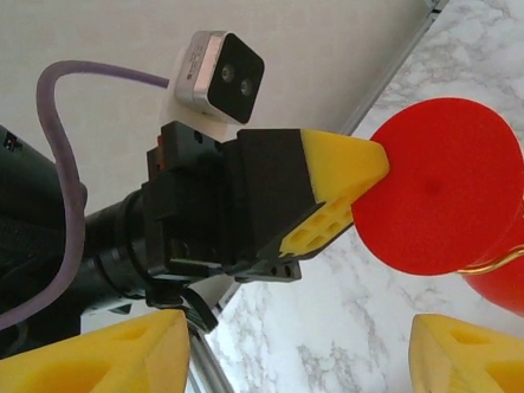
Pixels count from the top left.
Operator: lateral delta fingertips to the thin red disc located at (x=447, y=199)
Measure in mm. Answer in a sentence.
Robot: The lateral move that lines the hand up with the thin red disc located at (x=447, y=199) is 57 mm to the right.
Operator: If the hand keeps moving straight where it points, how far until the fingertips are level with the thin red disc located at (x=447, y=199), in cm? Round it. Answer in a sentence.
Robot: Looking down the gripper's axis, the fingertips are behind the thin red disc located at (x=447, y=199) by 9 cm.
